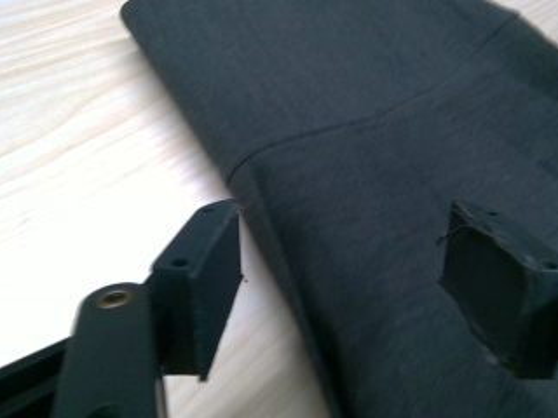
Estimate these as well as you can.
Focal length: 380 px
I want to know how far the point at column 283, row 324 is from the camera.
approximately 14.2 cm

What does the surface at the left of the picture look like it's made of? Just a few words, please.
Light wood or wood-look material

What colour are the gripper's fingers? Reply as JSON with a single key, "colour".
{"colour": "black"}

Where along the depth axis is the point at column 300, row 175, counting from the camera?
approximately 15.2 cm

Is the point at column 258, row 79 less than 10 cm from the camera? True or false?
false

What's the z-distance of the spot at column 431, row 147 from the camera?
approximately 17.5 cm

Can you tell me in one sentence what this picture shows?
A robot gripper's two black fingers are held open over a dark piece of fabric with a seam, lying on a pale wood-grain surface.

